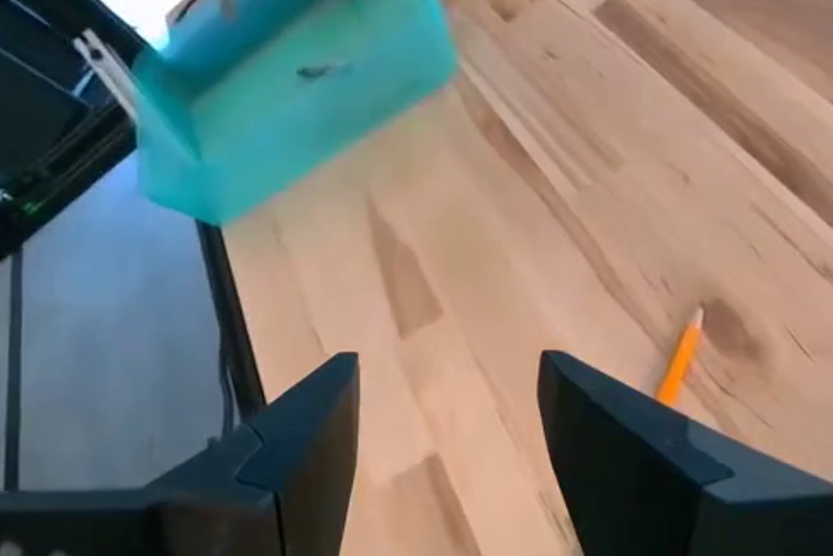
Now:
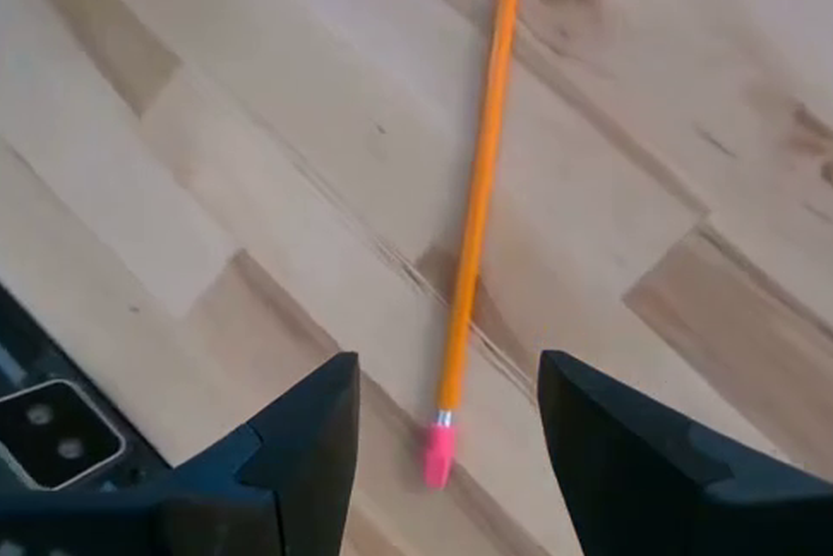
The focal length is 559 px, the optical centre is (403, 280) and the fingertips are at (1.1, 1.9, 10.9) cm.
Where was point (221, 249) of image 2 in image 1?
[423, 448]
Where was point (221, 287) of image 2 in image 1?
[412, 474]
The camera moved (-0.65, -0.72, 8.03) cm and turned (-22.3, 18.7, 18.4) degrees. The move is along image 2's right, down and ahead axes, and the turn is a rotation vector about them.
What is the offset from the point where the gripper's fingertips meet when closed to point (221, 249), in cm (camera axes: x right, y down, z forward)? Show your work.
Same point in image 1: (423, 448)
Lens distortion: small
Corrected for the turn = (423, 448) rotated by (22.3, -18.7, -18.4) degrees = (257, 244)
Shift in x = 257 - 221 = 36 px
Pixels from centre = 257 - 403 = -146 px
Depth = (focal length · move right - pixels from centre · move ahead) / shift = (559 · (-0.65) - (-146) · 8.03) / 36 = (-363.35 - (-1172.38)) / 36 = 809.03 / 36 = 22.5 cm
Right of the camera = (x - centre x) · depth / focal length = (221 - 403) · 22.5 / 559 = -7.3 cm
Down from the camera = (y - centre y) · depth / focal length = (249 - 280) · 22.5 / 559 = -1.2 cm
From the fingertips = (right, down, depth) - fingertips = (-7.3, -1.2, 22.5) - (1.1, 1.9, 10.9) = (-8.4, -3.1, 11.6) cm
Between the fingers? no
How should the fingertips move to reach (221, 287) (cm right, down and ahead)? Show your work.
Same point in image 1: (412, 474)
Lens distortion: small
Corrected for the turn = (412, 474) rotated by (22.3, -18.7, -18.4) degrees = (256, 271)
Shift in x = 256 - 221 = 35 px
Pixels from centre = 256 - 403 = -147 px
Depth = (focal length · move right - pixels from centre · move ahead) / shift = (559 · (-0.65) - (-147) · 8.03) / 35 = (-363.35 - (-1180.41)) / 35 = 817.06 / 35 = 23.3 cm
Right of the camera = (x - centre x) · depth / focal length = (221 - 403) · 23.3 / 559 = -7.6 cm
Down from the camera = (y - centre y) · depth / focal length = (287 - 280) · 23.3 / 559 = 0.3 cm
From the fingertips = (right, down, depth) - fingertips = (-7.6, 0.3, 23.3) - (1.1, 1.9, 10.9) = (-8.7, -1.6, 12.4) cm
Between the fingers? no
